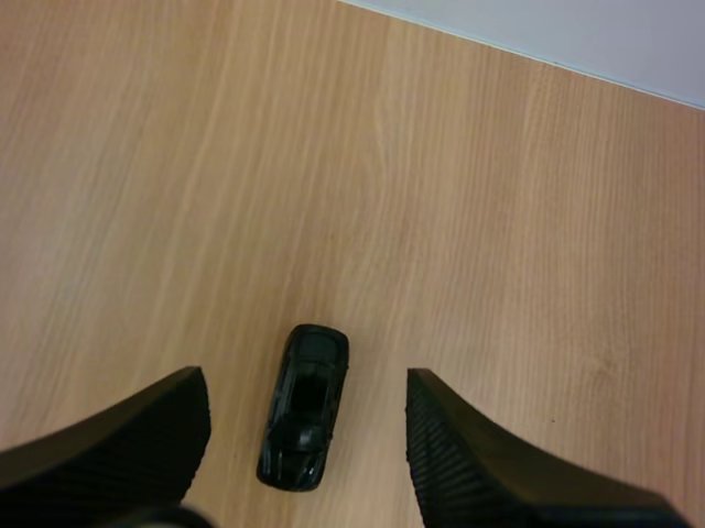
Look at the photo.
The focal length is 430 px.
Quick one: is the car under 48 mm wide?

Yep.

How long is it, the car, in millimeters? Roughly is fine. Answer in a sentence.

At full length, the car measures close to 66 mm.

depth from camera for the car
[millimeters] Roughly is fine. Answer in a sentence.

The depth at the car is 168 mm.

